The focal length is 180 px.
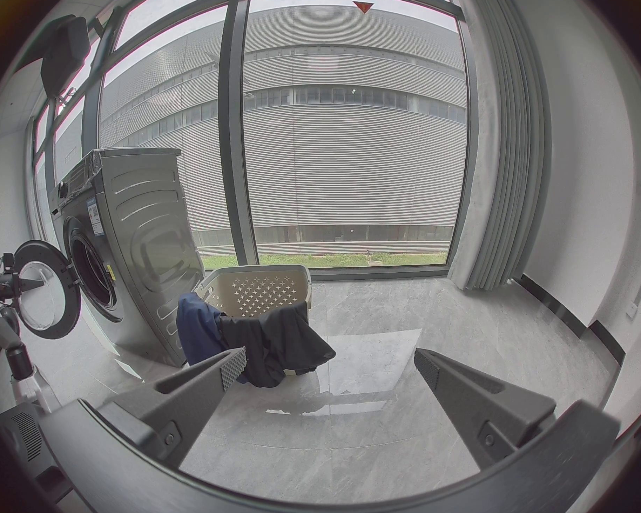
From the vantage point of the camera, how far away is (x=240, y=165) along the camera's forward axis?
0.912 metres

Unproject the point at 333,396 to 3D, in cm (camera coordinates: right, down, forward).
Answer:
(4.3, 48.4, 53.1)

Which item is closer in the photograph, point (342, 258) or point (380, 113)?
point (380, 113)

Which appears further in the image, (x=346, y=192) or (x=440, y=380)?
(x=346, y=192)

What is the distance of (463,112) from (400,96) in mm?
472

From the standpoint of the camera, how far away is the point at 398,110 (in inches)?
32.57

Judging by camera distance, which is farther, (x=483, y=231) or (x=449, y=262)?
(x=449, y=262)

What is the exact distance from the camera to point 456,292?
3.353 ft

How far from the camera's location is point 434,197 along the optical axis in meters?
1.063

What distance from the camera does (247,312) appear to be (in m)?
0.750

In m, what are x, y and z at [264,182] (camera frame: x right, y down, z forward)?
(-0.336, -0.444, 1.023)

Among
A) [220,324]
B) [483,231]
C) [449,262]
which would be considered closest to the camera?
[220,324]

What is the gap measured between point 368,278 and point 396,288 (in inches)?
7.76

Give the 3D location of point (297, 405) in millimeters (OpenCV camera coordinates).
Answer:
(-80, 501, 504)

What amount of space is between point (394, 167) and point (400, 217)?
0.327m

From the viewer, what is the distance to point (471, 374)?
56 millimetres

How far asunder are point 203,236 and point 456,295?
1743mm

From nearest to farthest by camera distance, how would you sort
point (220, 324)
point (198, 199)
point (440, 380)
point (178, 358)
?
point (440, 380) < point (220, 324) < point (178, 358) < point (198, 199)

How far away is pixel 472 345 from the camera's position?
640 mm

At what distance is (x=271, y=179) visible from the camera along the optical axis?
1.016 meters

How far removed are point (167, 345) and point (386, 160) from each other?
4.607ft

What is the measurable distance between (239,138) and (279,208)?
1.559 feet

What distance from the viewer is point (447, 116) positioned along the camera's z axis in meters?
0.816
